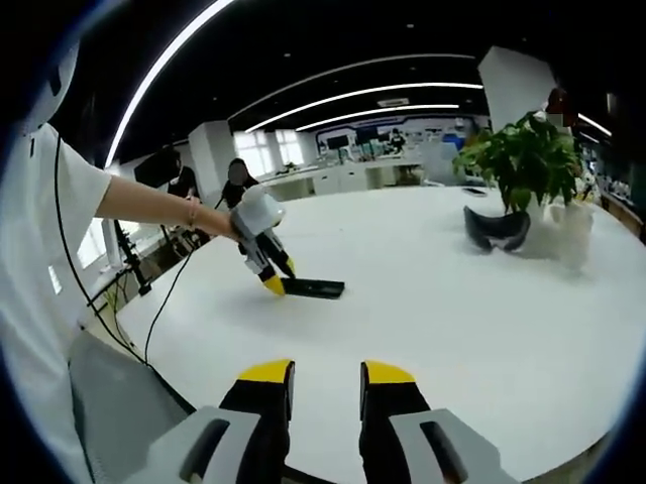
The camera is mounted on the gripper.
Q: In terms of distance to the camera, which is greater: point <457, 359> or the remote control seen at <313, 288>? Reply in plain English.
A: Between point <457, 359> and the remote control seen at <313, 288>, the more distant from the lens is the remote control seen at <313, 288>.
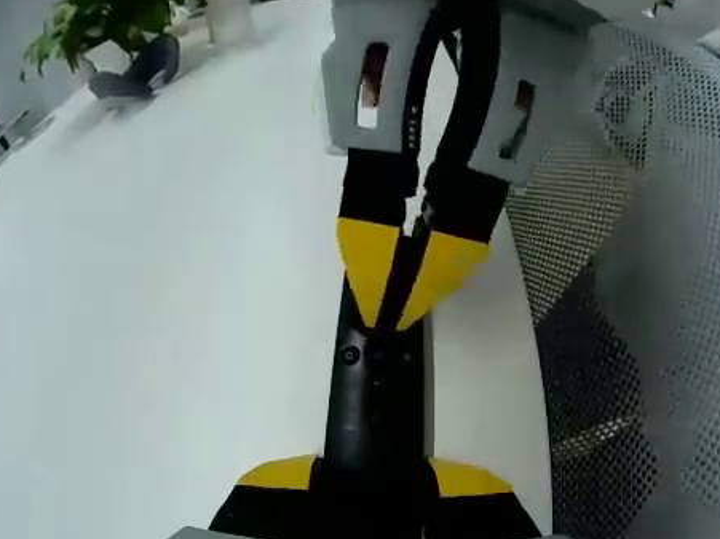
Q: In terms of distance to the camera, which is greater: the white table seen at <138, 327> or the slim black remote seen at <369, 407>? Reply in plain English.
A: Between the white table seen at <138, 327> and the slim black remote seen at <369, 407>, the more distant from the lens is the white table.
